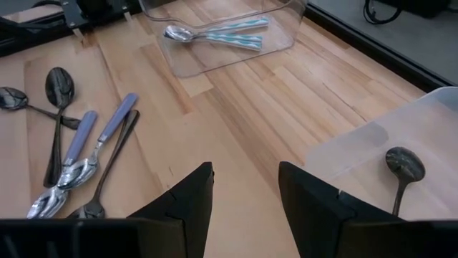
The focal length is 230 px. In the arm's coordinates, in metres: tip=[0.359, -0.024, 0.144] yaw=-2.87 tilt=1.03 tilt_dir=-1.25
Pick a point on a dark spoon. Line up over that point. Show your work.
Dark spoon: at (13, 97)
Going straight down, the gripper lands at: (249, 244)
Gap right in the picture ≈ -0.363 m
Gap up in the picture ≈ 0.212 m
Picture right, in the arm's axes = (cos(yaw), sin(yaw)) = (cos(-2.87), sin(-2.87)) = (-0.963, -0.268)
Picture up, in the arm's axes = (-sin(yaw), cos(yaw)) = (0.268, -0.963)
Move = gap right × picture right + gap up × picture up = -0.363 × (-0.963, -0.268) + 0.212 × (0.268, -0.963) = (0.406, -0.107) m
Target = tip + move = (0.359, -0.024) + (0.406, -0.107) = (0.765, -0.131) m
Distance to move = √(0.406² + (-0.107)²) = 0.420 m
Lined up already (within 0.02 m)? 0.420 ≥ 0.02, so no
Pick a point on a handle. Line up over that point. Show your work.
Handle: at (129, 100)
Going straight down, the gripper lands at: (249, 244)
Gap right in the picture ≈ -0.173 m
Gap up in the picture ≈ 0.202 m
Picture right, in the arm's axes = (cos(yaw), sin(yaw)) = (cos(-2.87), sin(-2.87)) = (-0.963, -0.268)
Picture up, in the arm's axes = (-sin(yaw), cos(yaw)) = (0.268, -0.963)
Move = gap right × picture right + gap up × picture up = -0.173 × (-0.963, -0.268) + 0.202 × (0.268, -0.963) = (0.221, -0.148) m
Target = tip + move = (0.359, -0.024) + (0.221, -0.148) = (0.580, -0.172) m
Distance to move = √(0.221² + (-0.148)²) = 0.266 m
Lined up already (within 0.02 m)? 0.266 ≥ 0.02, so no
